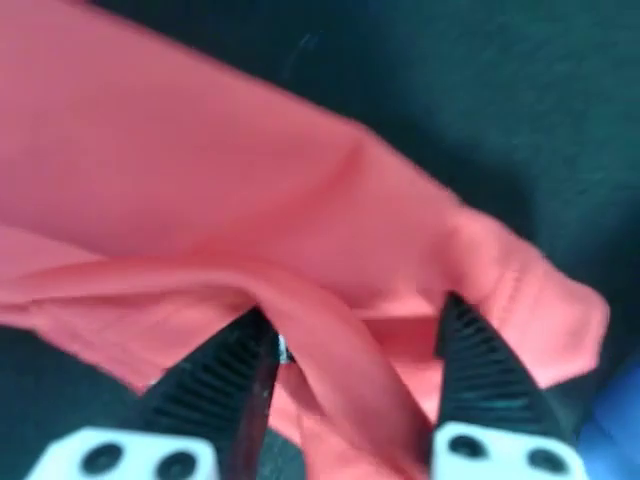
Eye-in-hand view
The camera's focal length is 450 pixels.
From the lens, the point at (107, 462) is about 3 inches away.
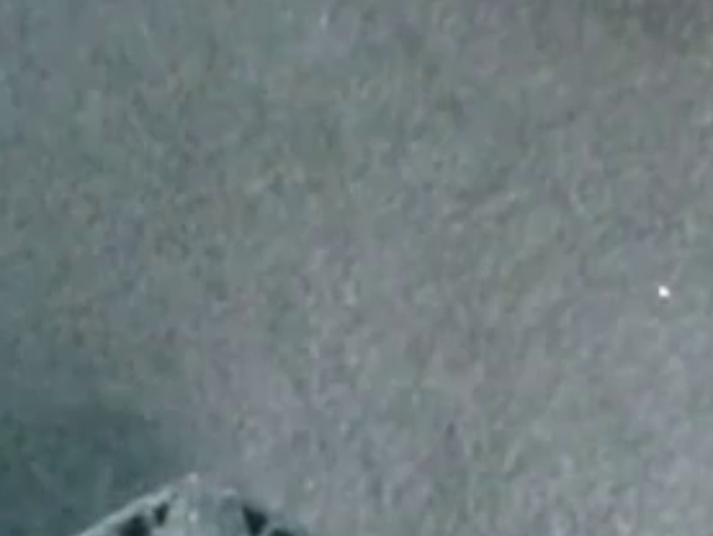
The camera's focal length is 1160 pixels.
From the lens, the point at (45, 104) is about 6 inches away.
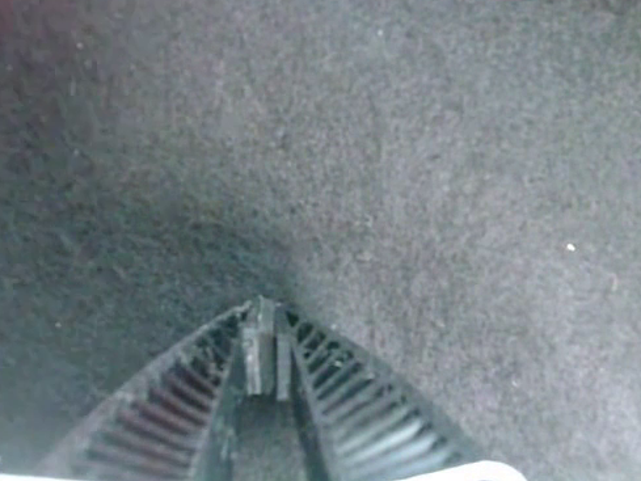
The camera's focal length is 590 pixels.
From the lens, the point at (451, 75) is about 5 inches away.
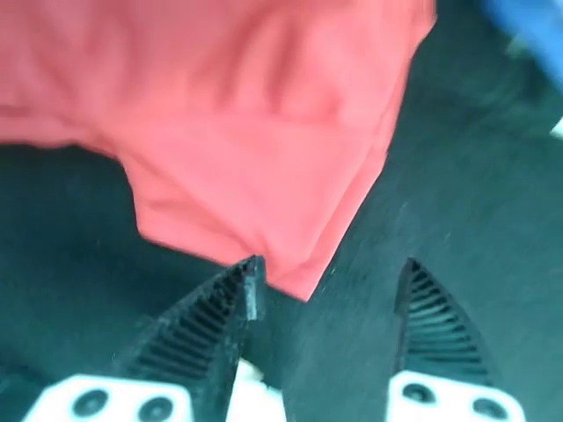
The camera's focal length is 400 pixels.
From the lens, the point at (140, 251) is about 9 inches away.
